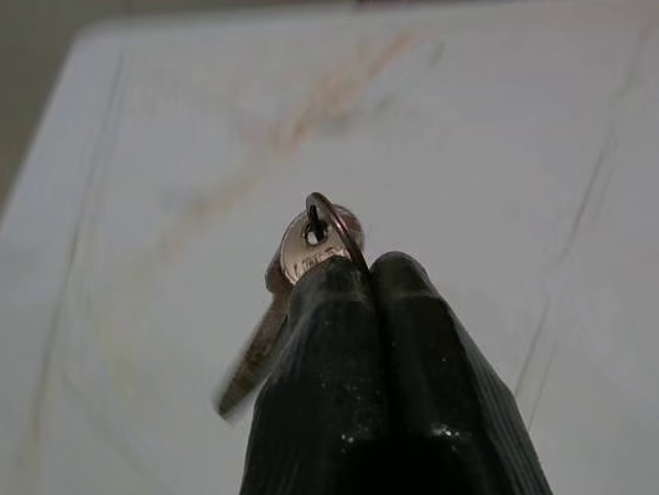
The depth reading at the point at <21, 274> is 159 millimeters.
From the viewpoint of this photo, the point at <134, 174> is 192 millimeters away.
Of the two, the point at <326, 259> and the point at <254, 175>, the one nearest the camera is the point at <326, 259>.
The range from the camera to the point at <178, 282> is 152 millimeters.
